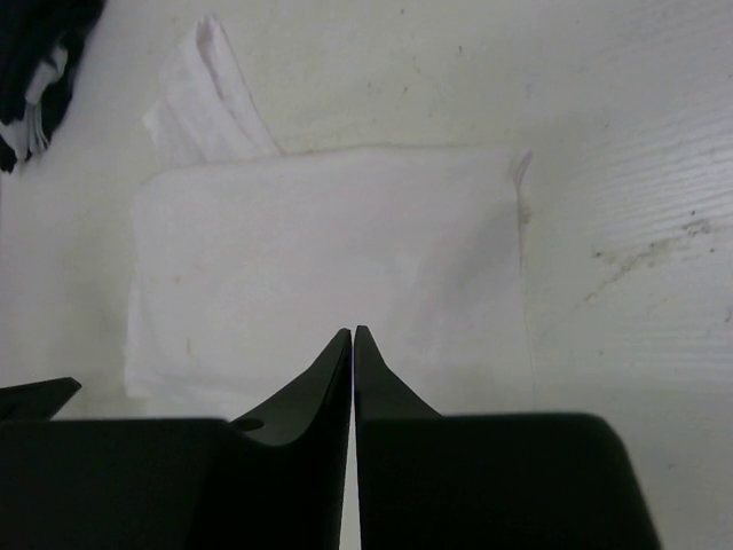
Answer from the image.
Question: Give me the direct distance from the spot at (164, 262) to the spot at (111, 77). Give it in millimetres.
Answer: 232 mm.

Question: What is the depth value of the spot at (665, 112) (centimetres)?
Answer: 17.9 cm.

